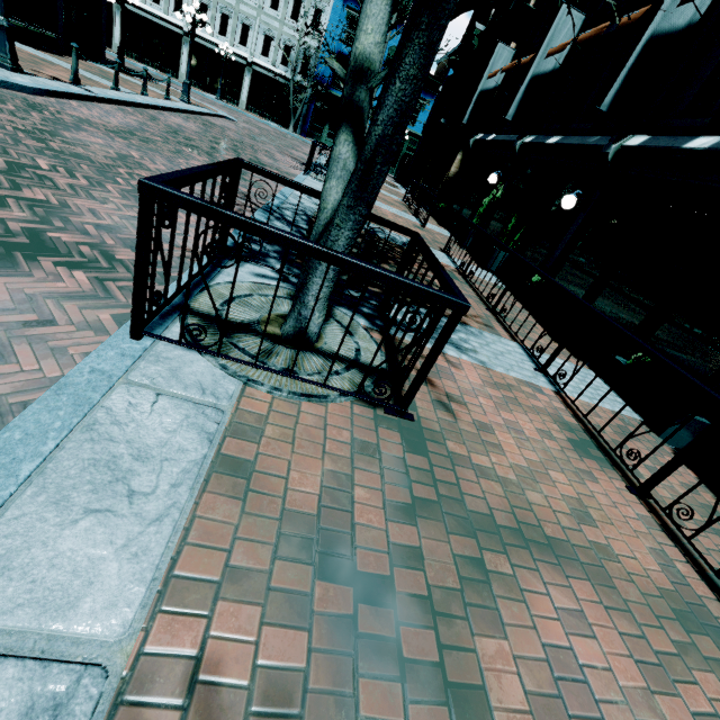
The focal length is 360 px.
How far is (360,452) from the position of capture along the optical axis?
240 cm

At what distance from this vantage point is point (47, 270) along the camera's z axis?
2.92m

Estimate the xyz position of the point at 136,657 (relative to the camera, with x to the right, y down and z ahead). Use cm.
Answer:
(-76, 101, 122)

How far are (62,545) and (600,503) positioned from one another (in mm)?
3548

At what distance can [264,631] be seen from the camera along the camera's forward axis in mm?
1400

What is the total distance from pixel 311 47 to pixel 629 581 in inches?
1500

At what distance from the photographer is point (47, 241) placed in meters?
3.27

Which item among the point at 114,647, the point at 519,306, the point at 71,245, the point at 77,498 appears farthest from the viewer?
the point at 519,306

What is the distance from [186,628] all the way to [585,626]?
6.71 feet

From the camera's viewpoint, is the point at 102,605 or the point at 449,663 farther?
the point at 449,663

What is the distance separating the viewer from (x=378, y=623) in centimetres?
158

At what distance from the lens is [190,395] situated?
2.21 meters

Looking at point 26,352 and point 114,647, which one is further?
point 26,352

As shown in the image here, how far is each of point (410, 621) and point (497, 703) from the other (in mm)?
445

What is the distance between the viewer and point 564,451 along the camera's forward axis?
3.46 meters

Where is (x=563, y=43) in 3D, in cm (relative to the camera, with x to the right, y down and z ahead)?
(546, -851, 967)

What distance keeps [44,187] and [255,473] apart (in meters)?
4.59

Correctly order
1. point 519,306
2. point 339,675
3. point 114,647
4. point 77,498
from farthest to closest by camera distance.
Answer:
point 519,306, point 77,498, point 339,675, point 114,647

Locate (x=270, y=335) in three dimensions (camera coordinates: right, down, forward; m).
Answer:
(-0.77, -0.21, 3.09)

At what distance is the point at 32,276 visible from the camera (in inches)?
110

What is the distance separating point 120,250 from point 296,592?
3.65m

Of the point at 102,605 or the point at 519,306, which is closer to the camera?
the point at 102,605

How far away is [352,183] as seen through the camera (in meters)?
2.37
